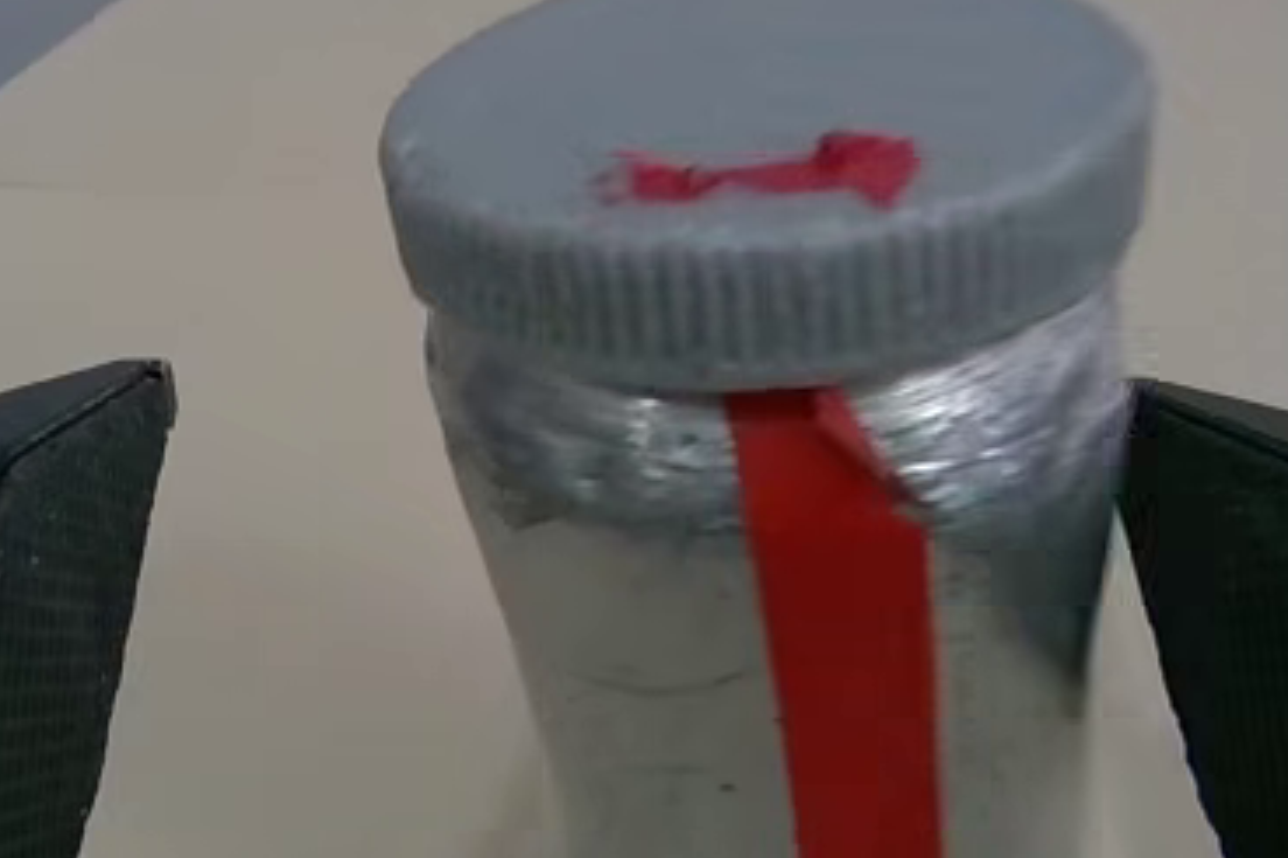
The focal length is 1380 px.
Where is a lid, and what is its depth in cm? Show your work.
Position in the image: (761, 169)
Endpoints: (383, 173), (1142, 173)
Size in pixels = 1142 - 383 = 759 px
Actual size: about 4.5 cm
Depth = focal length * actual size / size in pixels = 1380 * 4.5 / 759 = 8.2 cm
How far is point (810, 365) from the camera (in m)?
0.071
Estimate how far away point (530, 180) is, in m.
0.078
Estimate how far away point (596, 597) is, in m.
0.080
